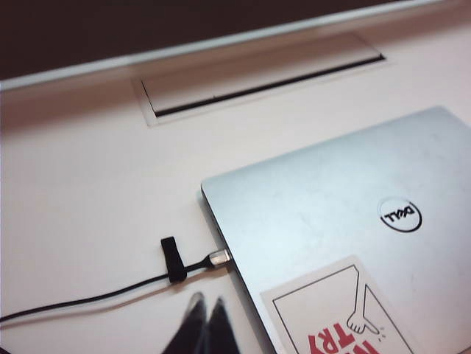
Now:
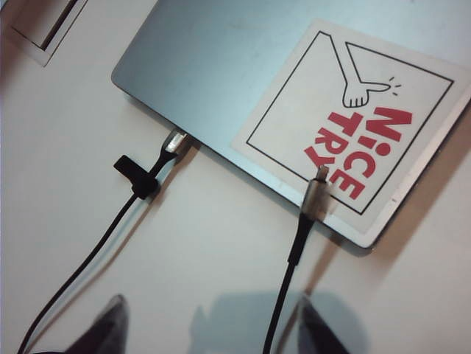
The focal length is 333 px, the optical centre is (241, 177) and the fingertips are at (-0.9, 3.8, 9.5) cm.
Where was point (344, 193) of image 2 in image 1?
out of view
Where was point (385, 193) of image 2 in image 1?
out of view
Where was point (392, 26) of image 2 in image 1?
[398, 295]
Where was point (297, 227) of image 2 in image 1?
out of view
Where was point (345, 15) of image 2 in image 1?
[374, 267]
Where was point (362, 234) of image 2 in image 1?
out of view
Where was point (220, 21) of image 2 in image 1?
[295, 206]
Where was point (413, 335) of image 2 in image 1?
out of view
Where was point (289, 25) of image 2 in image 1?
[336, 246]
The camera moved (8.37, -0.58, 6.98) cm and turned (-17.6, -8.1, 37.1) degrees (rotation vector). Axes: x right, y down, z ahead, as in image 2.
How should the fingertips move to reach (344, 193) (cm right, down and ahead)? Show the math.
In image 1: out of view, so can't triangulate
Estimated depth ≈ 16.5 cm
Right of the camera = (x − centre x) × depth / focal length = (344 − 241) × 16.5 / 333 = 5.1 cm
Down from the camera = (y − centre y) × depth / focal length = (193 − 177) × 16.5 / 333 = 0.8 cm
From the fingertips = (right, down, depth) − fingertips = (5.1, 0.8, 16.5) − (-0.9, 3.8, 9.5) = (6.0, -3.0, 7.0) cm
Between the fingers? no
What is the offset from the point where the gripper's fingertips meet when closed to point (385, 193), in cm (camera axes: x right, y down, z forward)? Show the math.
In image 1: out of view, so can't triangulate
Estimated depth ≈ 15.7 cm
Right of the camera = (x − centre x) × depth / focal length = (385 − 241) × 15.7 / 333 = 6.8 cm
Down from the camera = (y − centre y) × depth / focal length = (193 − 177) × 15.7 / 333 = 0.8 cm
From the fingertips = (right, down, depth) − fingertips = (6.8, 0.8, 15.7) − (-0.9, 3.8, 9.5) = (7.7, -3.0, 6.2) cm
Between the fingers? no
